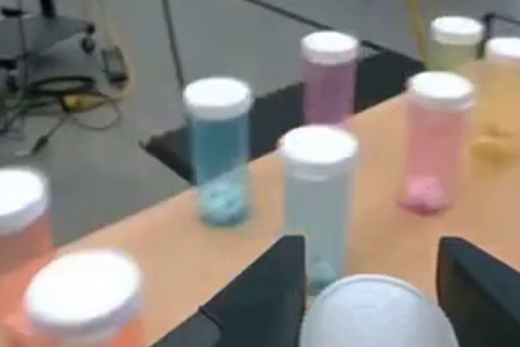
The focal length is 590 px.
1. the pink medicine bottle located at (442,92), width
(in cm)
Approximately 2.7 centimeters.
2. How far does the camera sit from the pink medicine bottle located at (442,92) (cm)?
24.5 centimeters.
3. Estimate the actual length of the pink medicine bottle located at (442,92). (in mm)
I'd guess 66 millimeters.
